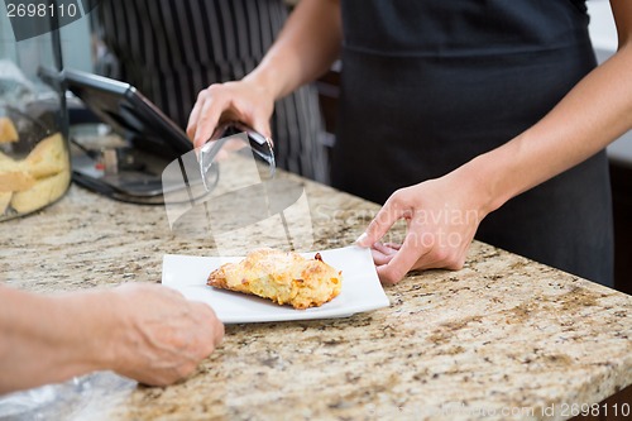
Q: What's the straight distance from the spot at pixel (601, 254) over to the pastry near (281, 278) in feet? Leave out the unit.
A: 1.7
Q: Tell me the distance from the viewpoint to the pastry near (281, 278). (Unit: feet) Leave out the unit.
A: 3.9
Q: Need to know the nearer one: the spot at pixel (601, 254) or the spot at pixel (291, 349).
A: spot at pixel (291, 349)
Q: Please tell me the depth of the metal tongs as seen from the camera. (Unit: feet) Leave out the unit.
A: 4.8
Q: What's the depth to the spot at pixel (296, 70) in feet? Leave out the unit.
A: 5.4
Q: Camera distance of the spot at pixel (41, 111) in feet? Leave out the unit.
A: 4.9
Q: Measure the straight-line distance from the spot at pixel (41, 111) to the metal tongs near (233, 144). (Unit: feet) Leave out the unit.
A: 0.8
